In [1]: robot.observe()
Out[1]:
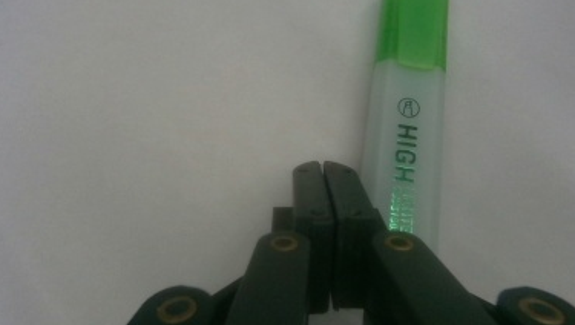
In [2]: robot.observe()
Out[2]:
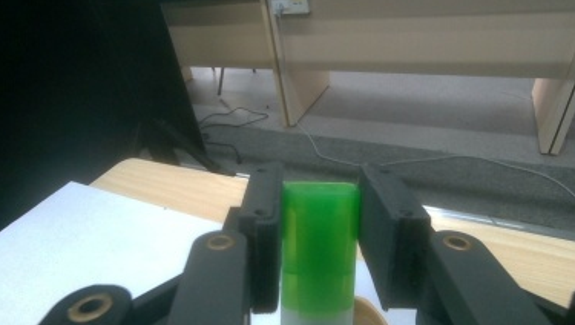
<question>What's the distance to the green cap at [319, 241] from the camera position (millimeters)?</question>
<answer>91</answer>
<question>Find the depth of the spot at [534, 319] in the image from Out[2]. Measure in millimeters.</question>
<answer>50</answer>
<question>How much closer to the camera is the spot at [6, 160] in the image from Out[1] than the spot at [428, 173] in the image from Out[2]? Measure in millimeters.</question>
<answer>1276</answer>
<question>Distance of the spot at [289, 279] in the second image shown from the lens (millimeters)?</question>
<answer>94</answer>
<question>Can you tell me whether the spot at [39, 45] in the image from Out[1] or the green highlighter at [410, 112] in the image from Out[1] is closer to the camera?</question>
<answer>green highlighter at [410, 112] in the image from Out[1]</answer>
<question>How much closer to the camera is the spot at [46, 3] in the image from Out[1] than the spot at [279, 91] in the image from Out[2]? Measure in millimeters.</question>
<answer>1556</answer>
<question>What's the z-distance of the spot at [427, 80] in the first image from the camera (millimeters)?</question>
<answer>110</answer>
